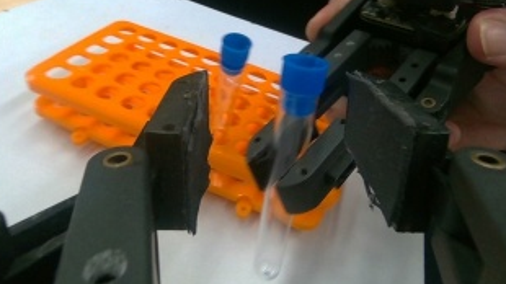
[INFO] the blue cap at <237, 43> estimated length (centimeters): 2.2
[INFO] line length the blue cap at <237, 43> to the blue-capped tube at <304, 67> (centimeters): 7.4
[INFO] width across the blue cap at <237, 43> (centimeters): 1.4
